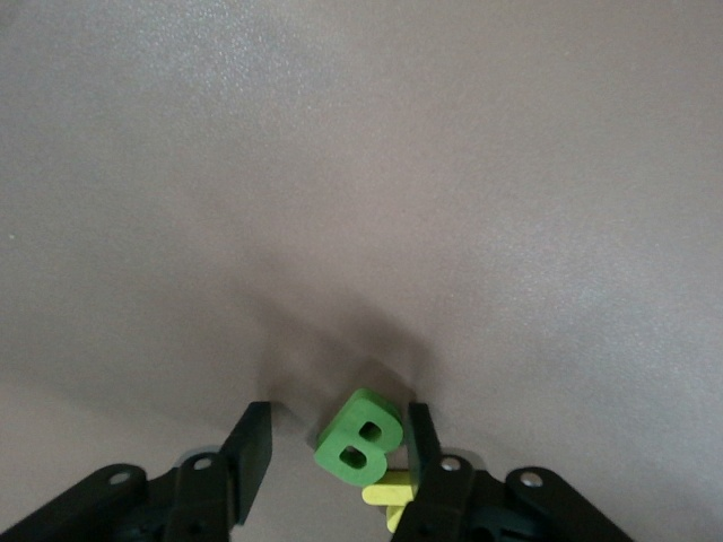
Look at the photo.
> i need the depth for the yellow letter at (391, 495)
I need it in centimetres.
Depth: 15.6 cm.
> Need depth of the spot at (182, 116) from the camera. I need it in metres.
Roughly 0.138 m.
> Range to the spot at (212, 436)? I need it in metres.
I'd estimate 0.160 m.
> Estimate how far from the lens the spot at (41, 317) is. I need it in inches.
Roughly 6.0 in from the viewpoint.
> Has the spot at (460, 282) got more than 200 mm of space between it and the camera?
No
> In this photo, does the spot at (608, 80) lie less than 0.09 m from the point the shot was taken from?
No
